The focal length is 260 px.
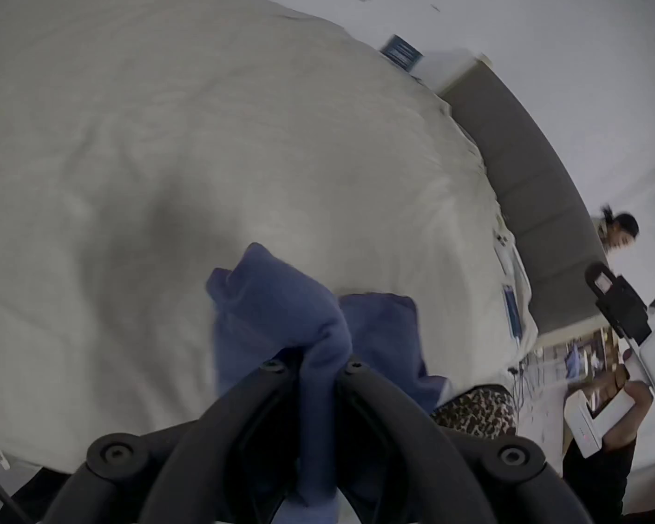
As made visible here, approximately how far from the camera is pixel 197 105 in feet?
0.903

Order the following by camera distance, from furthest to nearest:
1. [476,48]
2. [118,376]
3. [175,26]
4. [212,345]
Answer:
[476,48] > [175,26] > [212,345] > [118,376]

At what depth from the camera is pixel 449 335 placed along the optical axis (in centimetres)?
42.4

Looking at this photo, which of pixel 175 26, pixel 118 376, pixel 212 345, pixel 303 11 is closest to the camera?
pixel 118 376

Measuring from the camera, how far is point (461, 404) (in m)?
0.421

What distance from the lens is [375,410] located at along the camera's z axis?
0.234ft

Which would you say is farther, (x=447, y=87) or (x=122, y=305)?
(x=447, y=87)

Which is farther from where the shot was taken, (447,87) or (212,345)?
(447,87)

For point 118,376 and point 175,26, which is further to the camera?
point 175,26

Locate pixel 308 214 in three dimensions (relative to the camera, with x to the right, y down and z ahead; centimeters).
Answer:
(-2.4, -6.0, 32.9)

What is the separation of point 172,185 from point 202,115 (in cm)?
11.6

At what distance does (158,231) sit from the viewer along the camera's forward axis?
0.703ft

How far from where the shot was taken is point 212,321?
22.2cm

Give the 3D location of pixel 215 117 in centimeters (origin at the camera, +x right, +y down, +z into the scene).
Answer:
(-14.6, -18.5, 28.7)

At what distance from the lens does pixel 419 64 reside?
94.5 centimetres

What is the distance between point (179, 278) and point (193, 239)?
42mm

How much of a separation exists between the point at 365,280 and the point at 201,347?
0.722 feet

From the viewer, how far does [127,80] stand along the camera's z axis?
21.9 cm

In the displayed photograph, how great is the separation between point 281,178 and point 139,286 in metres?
0.212

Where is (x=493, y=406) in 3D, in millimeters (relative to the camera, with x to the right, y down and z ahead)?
(324, 292, 407)

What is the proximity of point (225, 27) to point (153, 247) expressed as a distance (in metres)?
0.500

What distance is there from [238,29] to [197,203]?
0.453 metres

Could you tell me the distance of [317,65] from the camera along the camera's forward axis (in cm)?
48.8
